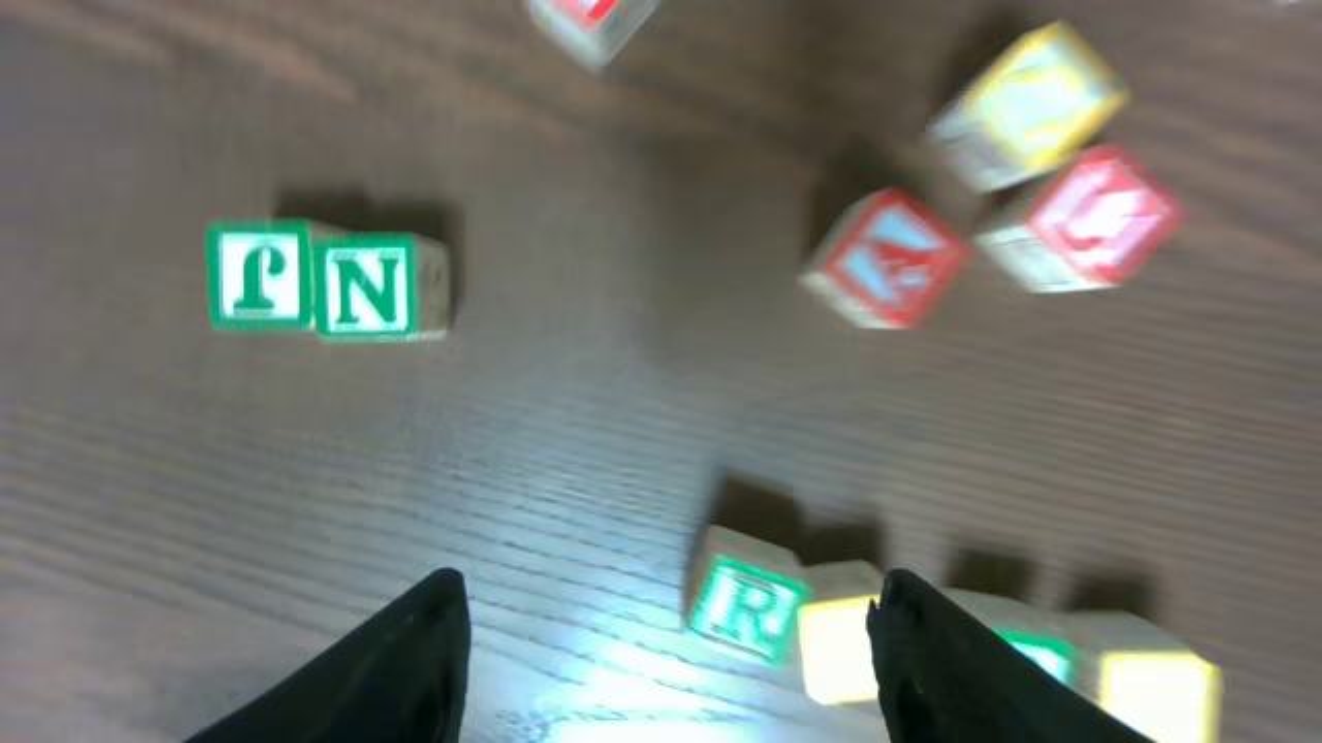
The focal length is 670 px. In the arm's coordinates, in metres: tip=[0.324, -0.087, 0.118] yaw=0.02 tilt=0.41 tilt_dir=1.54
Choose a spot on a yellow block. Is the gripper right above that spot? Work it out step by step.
Yellow block: pixel (1159, 688)
Going straight down, the gripper lands at: (653, 455)
Offset right in the image ≈ 0.153 m
Offset up in the image ≈ -0.063 m
Image right, in the arm's axes = (cos(yaw), sin(yaw)) = (cos(0.02), sin(0.02)) = (1.000, 0.020)
Image up, in the arm's axes = (-sin(yaw), cos(yaw)) = (-0.020, 1.000)
Move = offset right × image right + offset up × image up = 0.153 × (1.000, 0.020) + (-0.063) × (-0.020, 1.000) = (0.154, -0.060) m
Goal = tip + move = (0.324, -0.087) + (0.154, -0.060) = (0.478, -0.147) m
Distance to move = √(0.154² + (-0.060)²) = 0.165 m
Lined up (within 0.02 m)? 0.165 ≥ 0.02, so no
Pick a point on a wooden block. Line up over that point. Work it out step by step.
Wooden block: pixel (1044, 100)
Going straight down, the gripper lands at: (653, 455)
Offset right in the image ≈ 0.108 m
Offset up in the image ≈ 0.107 m
Image right, in the arm's axes = (cos(yaw), sin(yaw)) = (cos(0.02), sin(0.02)) = (1.000, 0.020)
Image up, in the arm's axes = (-sin(yaw), cos(yaw)) = (-0.020, 1.000)
Move = offset right × image right + offset up × image up = 0.108 × (1.000, 0.020) + 0.107 × (-0.020, 1.000) = (0.106, 0.109) m
Goal = tip + move = (0.324, -0.087) + (0.106, 0.109) = (0.430, 0.022) m
Distance to move = √(0.106² + 0.109²) = 0.152 m
Lined up already (within 0.02 m)? 0.152 ≥ 0.02, so no
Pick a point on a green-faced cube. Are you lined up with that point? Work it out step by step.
Green-faced cube: pixel (259, 254)
Going straight down, the gripper lands at: (653, 455)
Offset right in the image ≈ -0.113 m
Offset up in the image ≈ 0.061 m
Image right, in the arm's axes = (cos(yaw), sin(yaw)) = (cos(0.02), sin(0.02)) = (1.000, 0.020)
Image up, in the arm's axes = (-sin(yaw), cos(yaw)) = (-0.020, 1.000)
Move = offset right × image right + offset up × image up = -0.113 × (1.000, 0.020) + 0.061 × (-0.020, 1.000) = (-0.114, 0.059) m
Goal = tip + move = (0.324, -0.087) + (-0.114, 0.059) = (0.210, -0.028) m
Distance to move = √((-0.114)² + 0.059²) = 0.128 m
Lined up (within 0.02 m)? 0.128 ≥ 0.02, so no
